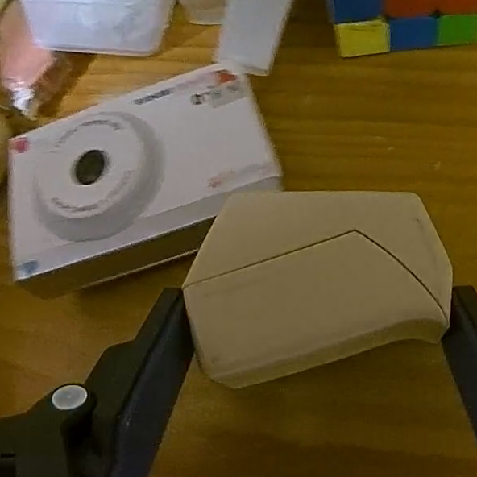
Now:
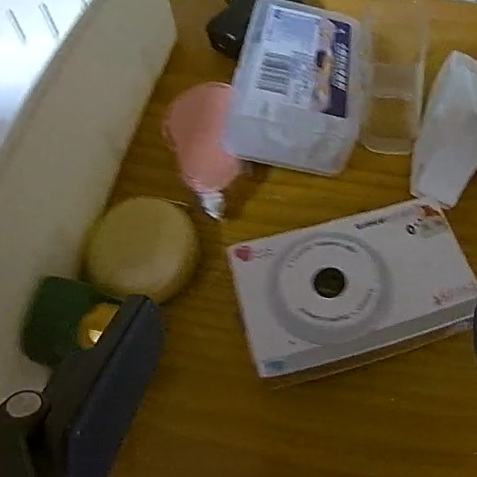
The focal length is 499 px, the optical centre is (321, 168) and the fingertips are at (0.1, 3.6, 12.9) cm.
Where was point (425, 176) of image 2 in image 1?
[226, 35]
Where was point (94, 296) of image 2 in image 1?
out of view
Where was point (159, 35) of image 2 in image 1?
out of view
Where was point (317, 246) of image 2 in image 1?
[83, 126]
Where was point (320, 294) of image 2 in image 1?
[79, 182]
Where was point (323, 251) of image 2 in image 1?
[88, 132]
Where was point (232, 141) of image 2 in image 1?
[39, 32]
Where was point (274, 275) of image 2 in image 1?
[39, 165]
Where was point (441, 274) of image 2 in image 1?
[228, 151]
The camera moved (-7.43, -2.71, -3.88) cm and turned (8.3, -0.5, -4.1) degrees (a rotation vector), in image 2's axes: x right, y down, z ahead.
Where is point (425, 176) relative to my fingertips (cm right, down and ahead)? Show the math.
Match in image 1: (226, 35)
Lens distortion: small
Corrected for the turn = (226, 35) rotated by (-8.3, 0.5, 4.1) degrees = (240, 104)
Disparity in x = 240 - 425 = -185 px
Pixels from centre = 240 - 321 = -81 px
Depth = (focal length * move right - pixels from centre * move ahead) / disparity = (499 * (-7.43) - (-81) * (-3.88)) / (-185) = (-3707.57 - 314.28) / (-185) = -4021.85 / (-185) = 21.7 cm
Right of the camera = (x - centre x) * depth / focal length = (425 - 321) * 21.7 / 499 = 4.5 cm
Down from the camera = (y - centre y) * depth / focal length = (176 - 168) * 21.7 / 499 = 0.3 cm
From the fingertips = (right, down, depth) - fingertips = (4.5, 0.3, 21.7) - (0.1, 3.6, 12.9) = (4.4, -3.3, 8.8) cm
Between the fingers? no
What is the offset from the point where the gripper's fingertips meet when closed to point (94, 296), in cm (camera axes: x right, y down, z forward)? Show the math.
Match in image 1: out of view, so can't triangulate
Estimated depth ~ 18.5 cm
Right of the camera ~ -9.3 cm
Down from the camera ~ 5.2 cm
From the fingertips = (right, down, depth) - fingertips = (-9.3, 5.2, 18.5) - (0.1, 3.6, 12.9) = (-9.4, 1.6, 5.6) cm
Between the fingers? no
